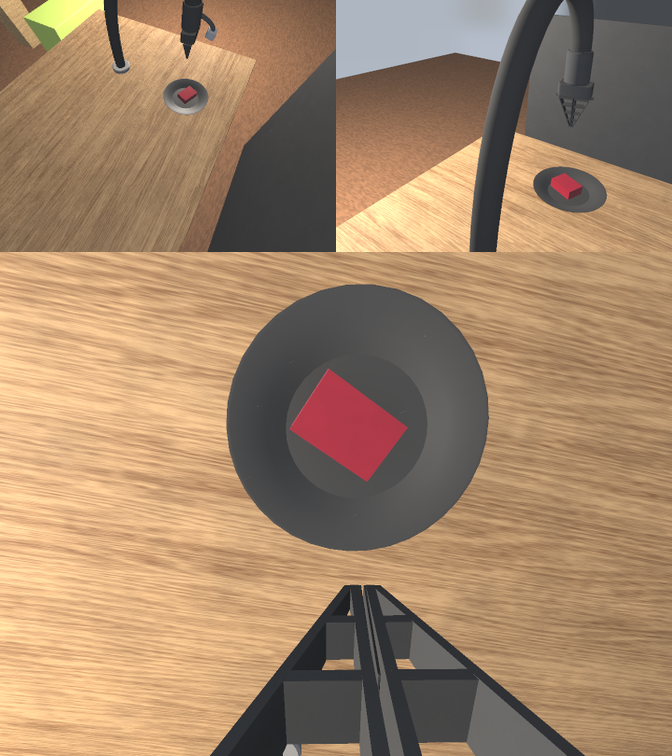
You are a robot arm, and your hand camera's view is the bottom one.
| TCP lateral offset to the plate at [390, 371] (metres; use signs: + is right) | +0.040 |
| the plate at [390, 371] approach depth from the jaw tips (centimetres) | 21.8 |
